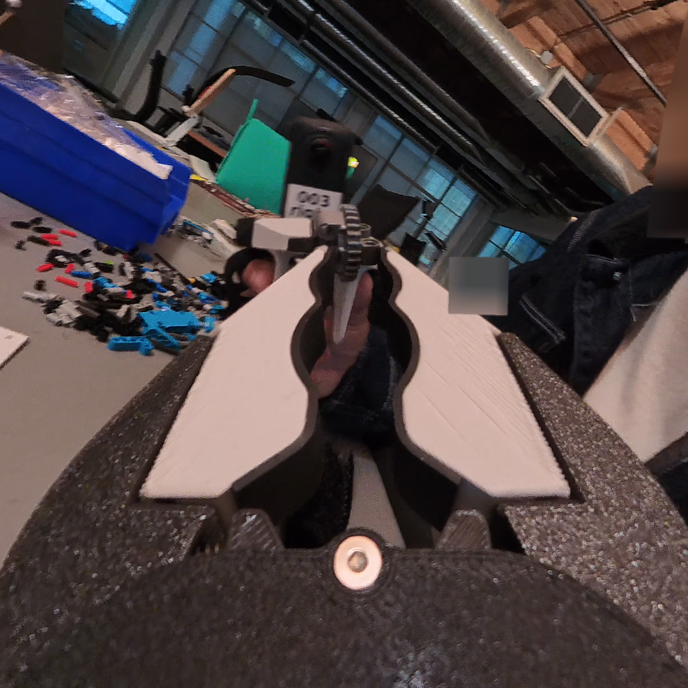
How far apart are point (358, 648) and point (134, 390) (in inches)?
11.83

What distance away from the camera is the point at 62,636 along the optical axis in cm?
5.5

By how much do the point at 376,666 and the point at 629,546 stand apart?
0.038 meters

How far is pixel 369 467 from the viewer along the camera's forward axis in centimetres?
41.6

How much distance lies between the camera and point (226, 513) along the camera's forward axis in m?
0.067

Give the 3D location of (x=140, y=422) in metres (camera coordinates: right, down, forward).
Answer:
(-0.035, 0.013, 0.078)

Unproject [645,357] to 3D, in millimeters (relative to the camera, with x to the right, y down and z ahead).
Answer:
(228, 8, 310)

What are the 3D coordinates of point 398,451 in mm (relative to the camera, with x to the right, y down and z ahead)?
(10, 18, 77)

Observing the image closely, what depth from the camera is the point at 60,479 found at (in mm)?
70

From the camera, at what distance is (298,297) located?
4.17 inches

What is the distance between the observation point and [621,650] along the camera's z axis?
0.048 metres

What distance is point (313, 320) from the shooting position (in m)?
0.101

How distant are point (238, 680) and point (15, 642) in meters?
0.028

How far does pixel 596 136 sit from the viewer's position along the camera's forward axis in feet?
11.865

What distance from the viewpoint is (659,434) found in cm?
28.7
